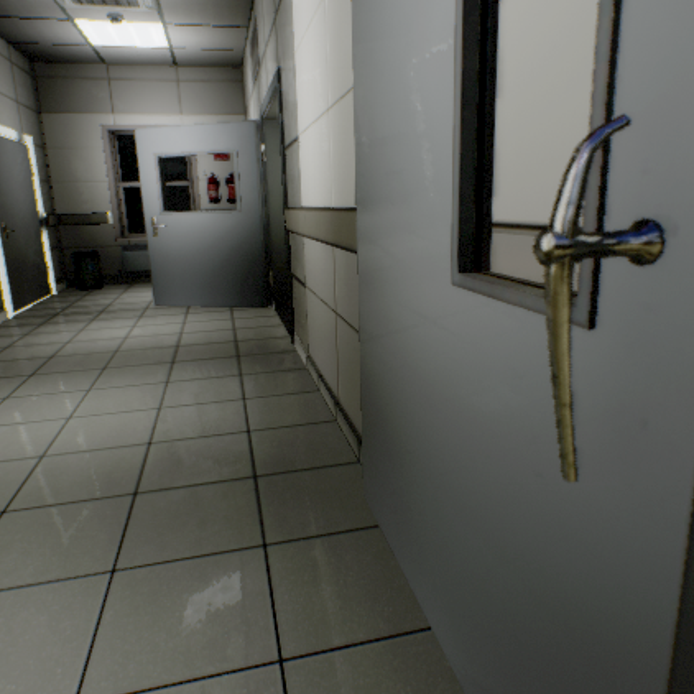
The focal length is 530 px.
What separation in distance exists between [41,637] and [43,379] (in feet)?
8.90

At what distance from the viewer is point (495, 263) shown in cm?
111

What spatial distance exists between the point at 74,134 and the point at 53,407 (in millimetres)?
6290

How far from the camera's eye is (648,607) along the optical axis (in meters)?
0.67

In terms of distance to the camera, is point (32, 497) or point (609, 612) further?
point (32, 497)

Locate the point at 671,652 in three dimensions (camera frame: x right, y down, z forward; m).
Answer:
(0.39, 0.36, 0.65)

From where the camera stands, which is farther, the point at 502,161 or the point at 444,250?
the point at 444,250

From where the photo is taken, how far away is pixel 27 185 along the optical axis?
6.89m

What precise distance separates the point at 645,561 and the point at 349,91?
198 centimetres

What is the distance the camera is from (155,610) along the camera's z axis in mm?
1599

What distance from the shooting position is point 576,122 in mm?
822

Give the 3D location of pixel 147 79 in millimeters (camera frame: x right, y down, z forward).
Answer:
(-3060, -4104, 7889)

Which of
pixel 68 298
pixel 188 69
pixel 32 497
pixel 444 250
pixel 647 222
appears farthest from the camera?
pixel 188 69

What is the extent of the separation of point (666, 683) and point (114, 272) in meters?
9.02

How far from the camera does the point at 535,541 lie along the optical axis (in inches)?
36.2

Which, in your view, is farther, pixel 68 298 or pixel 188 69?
pixel 188 69

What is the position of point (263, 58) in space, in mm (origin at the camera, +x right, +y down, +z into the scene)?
(-819, -2848, 5067)

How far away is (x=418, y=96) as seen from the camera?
123cm

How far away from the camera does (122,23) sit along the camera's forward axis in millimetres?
6007

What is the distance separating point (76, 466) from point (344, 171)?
1.85 meters

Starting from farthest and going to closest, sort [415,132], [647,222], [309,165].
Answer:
[309,165] → [415,132] → [647,222]

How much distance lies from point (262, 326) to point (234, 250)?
1206 millimetres

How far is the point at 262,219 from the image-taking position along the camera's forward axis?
19.1 feet
